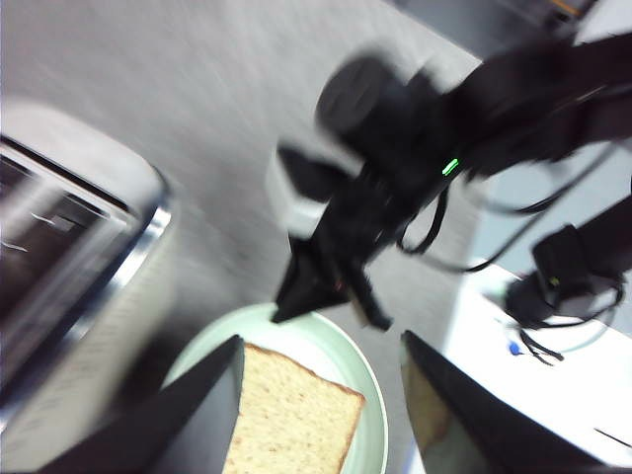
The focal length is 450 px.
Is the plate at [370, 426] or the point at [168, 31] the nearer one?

The plate at [370, 426]

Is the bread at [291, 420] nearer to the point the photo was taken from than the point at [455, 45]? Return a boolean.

True

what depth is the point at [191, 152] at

22.7 inches

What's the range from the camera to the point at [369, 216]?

11.3 inches

